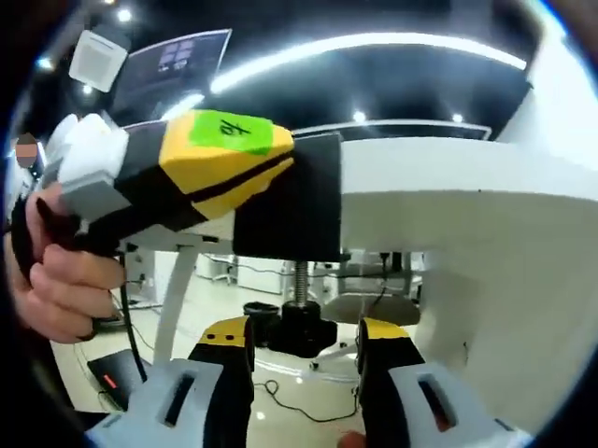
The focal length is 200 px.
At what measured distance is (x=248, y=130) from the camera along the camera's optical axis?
2.39 inches

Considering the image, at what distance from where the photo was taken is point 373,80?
2027mm

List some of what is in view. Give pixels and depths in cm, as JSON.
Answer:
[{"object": "clamp", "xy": [299, 243], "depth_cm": 7.7}]

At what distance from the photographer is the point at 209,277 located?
10.581 feet

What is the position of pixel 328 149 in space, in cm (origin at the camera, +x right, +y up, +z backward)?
(0.8, 3.0, -7.5)

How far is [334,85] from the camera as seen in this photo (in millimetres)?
2226

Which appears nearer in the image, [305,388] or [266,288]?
[305,388]

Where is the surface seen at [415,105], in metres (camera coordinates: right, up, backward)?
(1.622, 1.804, -2.279)

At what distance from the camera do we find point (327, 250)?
7.3cm

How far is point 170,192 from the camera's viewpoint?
55 mm

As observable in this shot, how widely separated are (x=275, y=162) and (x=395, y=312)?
91.3cm

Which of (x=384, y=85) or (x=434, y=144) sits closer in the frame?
(x=434, y=144)

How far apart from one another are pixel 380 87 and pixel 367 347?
9.797 feet

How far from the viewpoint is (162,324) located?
1.268 feet

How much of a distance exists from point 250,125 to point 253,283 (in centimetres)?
315.7

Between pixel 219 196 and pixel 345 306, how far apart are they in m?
0.92

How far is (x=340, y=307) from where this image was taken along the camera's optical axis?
883 mm
